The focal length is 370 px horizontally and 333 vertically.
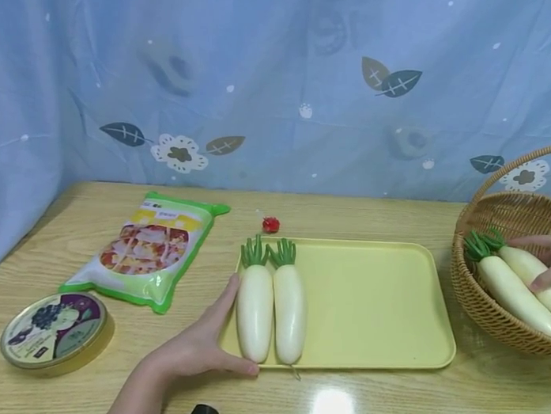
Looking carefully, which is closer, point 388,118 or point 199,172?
point 388,118

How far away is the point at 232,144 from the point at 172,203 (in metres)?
0.14

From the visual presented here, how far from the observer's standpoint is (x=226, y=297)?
19.48 inches

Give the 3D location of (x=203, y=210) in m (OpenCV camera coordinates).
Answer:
(-0.111, 0.006, 0.639)

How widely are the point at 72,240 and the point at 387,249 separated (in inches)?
19.17

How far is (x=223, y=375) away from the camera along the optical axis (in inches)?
18.74

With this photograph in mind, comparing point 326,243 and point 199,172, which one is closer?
point 326,243

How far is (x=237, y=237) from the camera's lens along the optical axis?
63.5 cm

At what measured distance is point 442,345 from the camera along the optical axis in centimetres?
45.9

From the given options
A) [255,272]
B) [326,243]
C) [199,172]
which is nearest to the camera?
[255,272]

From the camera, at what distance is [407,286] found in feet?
1.74

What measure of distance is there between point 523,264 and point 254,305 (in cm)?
35.7

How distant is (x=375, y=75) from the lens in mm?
500

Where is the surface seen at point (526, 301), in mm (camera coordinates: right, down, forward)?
(293, 125, 388)

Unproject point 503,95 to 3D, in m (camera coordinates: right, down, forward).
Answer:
(0.345, -0.190, 0.500)

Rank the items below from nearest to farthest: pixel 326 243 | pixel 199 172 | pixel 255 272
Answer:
pixel 255 272 → pixel 326 243 → pixel 199 172

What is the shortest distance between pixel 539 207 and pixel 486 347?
261 mm

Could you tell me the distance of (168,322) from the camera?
0.53 m

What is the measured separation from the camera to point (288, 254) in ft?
1.83

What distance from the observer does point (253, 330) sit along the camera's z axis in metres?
0.48

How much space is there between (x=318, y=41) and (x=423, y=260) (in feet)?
1.29

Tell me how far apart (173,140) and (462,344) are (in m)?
0.56
